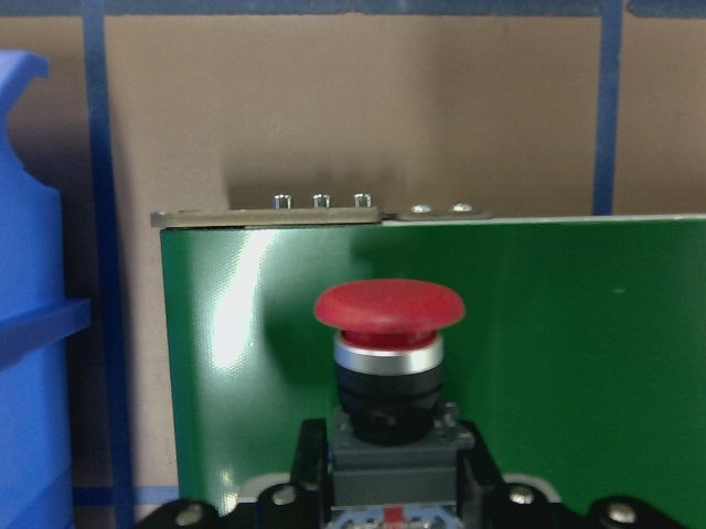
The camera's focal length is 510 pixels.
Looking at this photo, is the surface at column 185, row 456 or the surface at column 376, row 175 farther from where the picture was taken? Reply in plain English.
The surface at column 376, row 175.
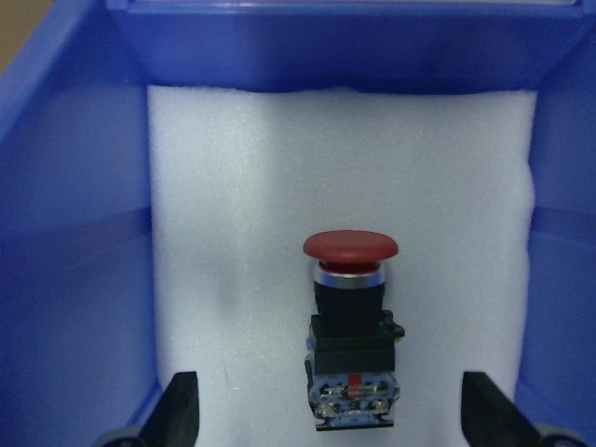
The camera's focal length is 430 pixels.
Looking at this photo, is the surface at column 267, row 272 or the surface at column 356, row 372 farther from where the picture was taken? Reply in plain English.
The surface at column 267, row 272.
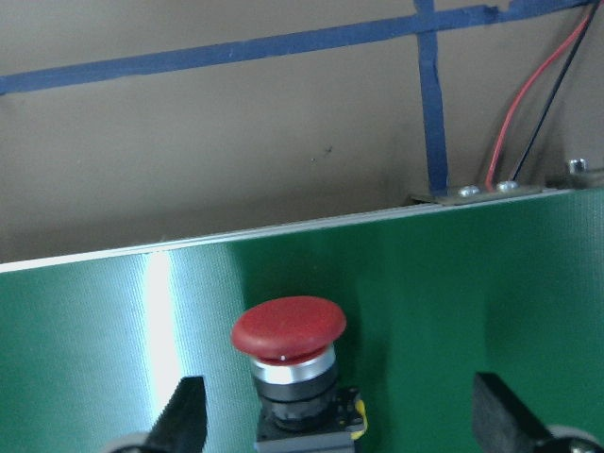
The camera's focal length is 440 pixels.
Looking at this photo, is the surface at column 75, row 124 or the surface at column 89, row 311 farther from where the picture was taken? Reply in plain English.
The surface at column 75, row 124.
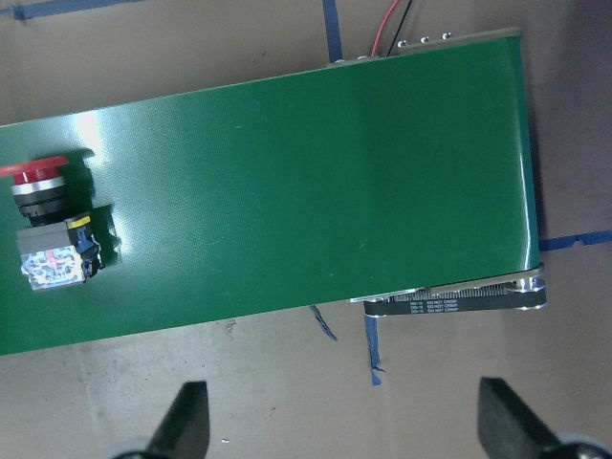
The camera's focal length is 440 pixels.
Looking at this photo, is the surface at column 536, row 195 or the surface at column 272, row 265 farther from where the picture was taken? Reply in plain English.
The surface at column 536, row 195.
